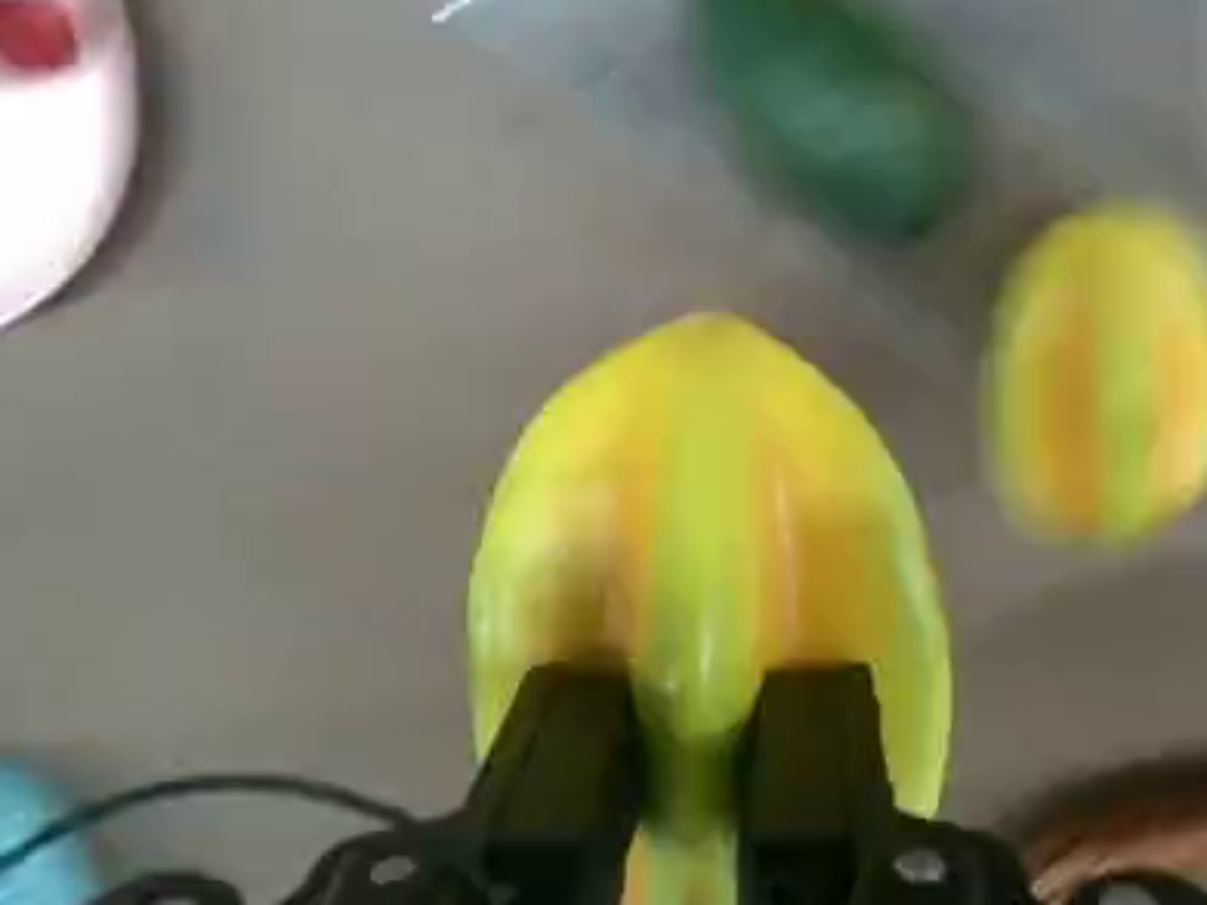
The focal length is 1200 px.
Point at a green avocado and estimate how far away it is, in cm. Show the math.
Position in the image: (838, 103)
Endpoints: (752, 164), (894, 22)
Span in pixels = sqrt((894 - 752)^2 + (164 - 22)^2) = 201 px
Physical span: about 5.4 cm
Depth = focal length * physical span / span in pixels = 1200 * 5.4 / 201 = 32.2 cm
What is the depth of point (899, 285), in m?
0.421
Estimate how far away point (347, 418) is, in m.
0.449
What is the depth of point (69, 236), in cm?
40.8
